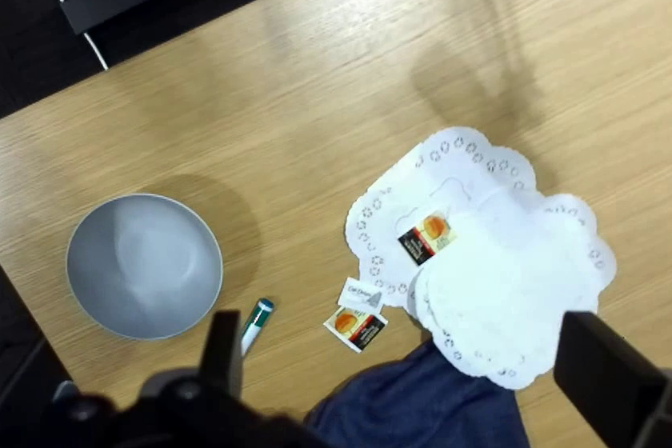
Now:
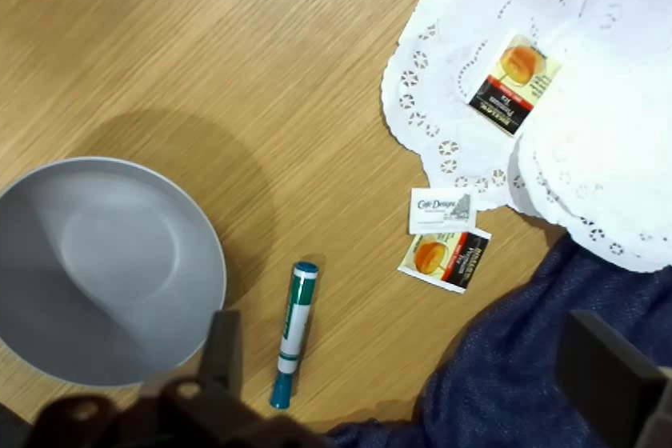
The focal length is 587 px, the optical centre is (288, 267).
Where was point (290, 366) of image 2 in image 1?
hidden
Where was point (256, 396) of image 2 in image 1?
hidden
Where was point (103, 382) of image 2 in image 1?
[120, 331]
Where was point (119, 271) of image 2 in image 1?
[150, 266]
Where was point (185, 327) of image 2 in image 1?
[180, 314]
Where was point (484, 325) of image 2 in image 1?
[365, 377]
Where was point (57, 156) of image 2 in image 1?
[140, 184]
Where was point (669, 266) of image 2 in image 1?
[485, 377]
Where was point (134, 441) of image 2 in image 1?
on the gripper
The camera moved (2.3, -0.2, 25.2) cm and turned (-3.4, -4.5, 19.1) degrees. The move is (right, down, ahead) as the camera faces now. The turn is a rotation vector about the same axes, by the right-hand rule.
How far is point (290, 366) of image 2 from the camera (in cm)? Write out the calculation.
In image 1: hidden, so can't triangulate
Estimated depth ≈ 49.3 cm
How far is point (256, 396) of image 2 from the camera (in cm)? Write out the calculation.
In image 1: hidden, so can't triangulate
Estimated depth ≈ 51.9 cm
